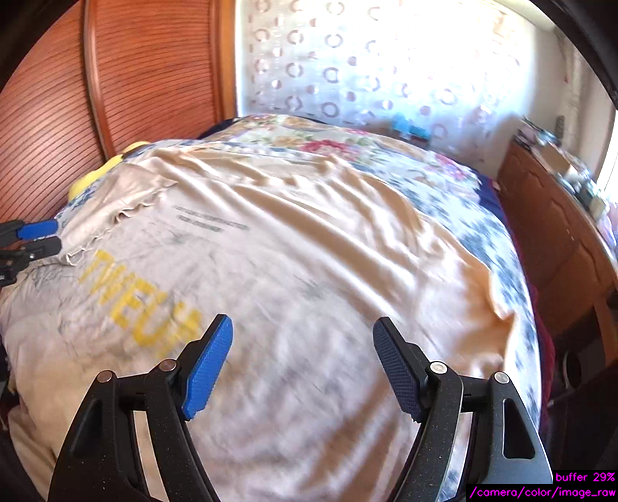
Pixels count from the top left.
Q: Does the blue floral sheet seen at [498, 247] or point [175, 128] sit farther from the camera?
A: It would be point [175, 128].
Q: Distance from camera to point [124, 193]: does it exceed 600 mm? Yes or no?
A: No
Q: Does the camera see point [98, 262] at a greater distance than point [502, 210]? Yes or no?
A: No
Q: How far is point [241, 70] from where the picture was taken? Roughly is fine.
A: The camera is 1625 mm from point [241, 70].
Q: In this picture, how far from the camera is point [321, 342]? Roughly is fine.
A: Point [321, 342] sits about 148 mm away.
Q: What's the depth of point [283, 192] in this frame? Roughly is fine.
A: Its depth is about 255 mm.
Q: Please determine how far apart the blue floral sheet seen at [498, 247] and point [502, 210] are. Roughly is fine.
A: They're about 913 mm apart.
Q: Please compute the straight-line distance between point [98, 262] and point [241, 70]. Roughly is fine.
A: Around 2251 mm.
